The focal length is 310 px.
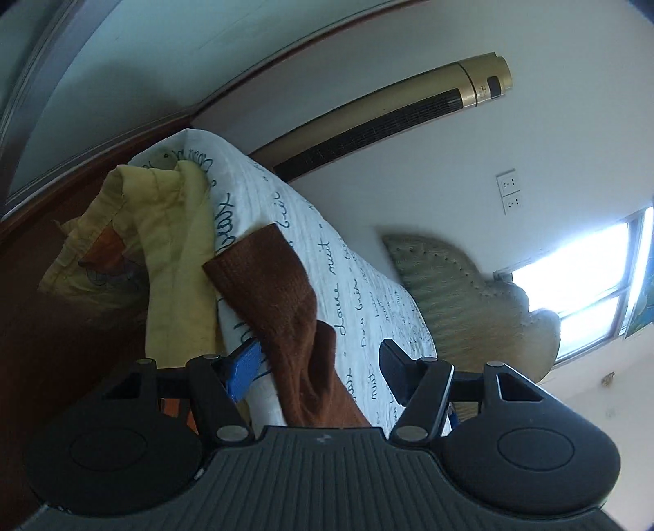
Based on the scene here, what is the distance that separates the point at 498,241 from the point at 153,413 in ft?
4.316

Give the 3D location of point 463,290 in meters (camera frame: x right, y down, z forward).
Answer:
(0.609, 0.070, 1.216)

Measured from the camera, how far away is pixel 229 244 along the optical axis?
0.186 m

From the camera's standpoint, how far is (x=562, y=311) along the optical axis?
1362 mm

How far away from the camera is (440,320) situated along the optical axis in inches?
52.64

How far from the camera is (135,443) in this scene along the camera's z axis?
0.166ft

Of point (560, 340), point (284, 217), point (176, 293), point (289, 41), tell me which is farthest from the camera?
point (560, 340)

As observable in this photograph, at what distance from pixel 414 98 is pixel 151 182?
651mm

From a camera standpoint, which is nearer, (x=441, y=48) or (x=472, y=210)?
(x=441, y=48)

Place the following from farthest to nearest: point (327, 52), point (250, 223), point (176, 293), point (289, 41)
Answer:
point (327, 52), point (289, 41), point (250, 223), point (176, 293)

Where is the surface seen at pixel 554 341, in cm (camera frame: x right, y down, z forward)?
(139.7, 40.7, 140.7)

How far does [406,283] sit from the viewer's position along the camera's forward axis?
1.216 meters

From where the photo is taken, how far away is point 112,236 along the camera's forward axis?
0.254 meters

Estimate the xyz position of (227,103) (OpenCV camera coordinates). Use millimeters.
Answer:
(-312, -558, 851)

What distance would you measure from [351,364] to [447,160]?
0.879 m

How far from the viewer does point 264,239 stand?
201 mm

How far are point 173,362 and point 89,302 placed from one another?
0.881 feet

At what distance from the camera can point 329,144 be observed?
722mm

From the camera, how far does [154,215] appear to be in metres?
0.204

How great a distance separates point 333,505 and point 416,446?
26 mm

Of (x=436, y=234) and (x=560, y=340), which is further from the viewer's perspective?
(x=560, y=340)

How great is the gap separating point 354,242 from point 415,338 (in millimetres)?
530

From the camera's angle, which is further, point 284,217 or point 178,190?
point 284,217
